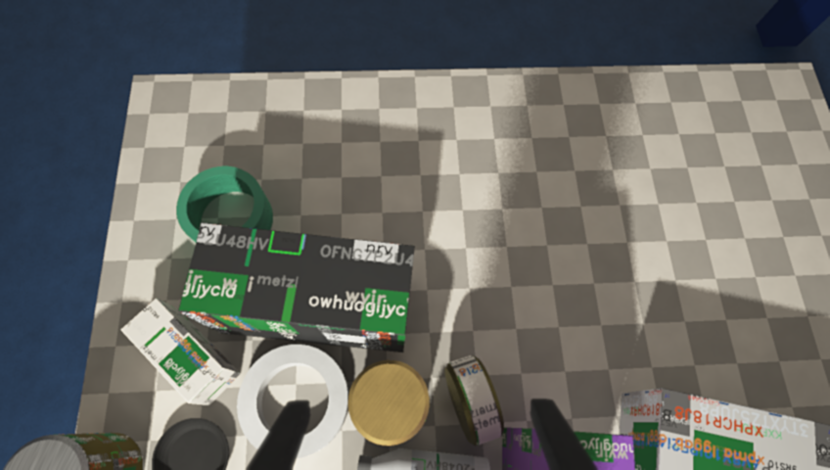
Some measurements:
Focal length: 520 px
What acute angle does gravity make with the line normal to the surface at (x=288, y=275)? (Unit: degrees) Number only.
0
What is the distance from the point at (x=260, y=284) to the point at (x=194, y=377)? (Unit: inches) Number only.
4.9
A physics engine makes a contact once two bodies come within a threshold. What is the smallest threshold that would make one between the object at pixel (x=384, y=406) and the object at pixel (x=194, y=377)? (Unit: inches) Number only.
5.2
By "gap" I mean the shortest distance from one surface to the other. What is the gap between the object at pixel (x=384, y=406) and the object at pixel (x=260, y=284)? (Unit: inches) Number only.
0.8
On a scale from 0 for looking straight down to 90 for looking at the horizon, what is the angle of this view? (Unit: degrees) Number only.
20
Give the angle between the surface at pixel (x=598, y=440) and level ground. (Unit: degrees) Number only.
0
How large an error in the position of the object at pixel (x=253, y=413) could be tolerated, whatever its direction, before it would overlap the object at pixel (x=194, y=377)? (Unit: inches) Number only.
0.5
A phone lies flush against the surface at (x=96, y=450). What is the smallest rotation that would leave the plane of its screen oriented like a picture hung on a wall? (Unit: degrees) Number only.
0
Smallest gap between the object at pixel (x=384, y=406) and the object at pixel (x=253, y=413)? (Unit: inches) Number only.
0.3
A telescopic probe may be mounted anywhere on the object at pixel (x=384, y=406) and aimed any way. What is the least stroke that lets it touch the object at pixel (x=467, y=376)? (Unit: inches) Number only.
1.1
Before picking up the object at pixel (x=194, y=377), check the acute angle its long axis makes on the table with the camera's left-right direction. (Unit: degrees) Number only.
42
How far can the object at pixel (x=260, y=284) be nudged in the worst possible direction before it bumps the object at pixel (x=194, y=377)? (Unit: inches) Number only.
0.6
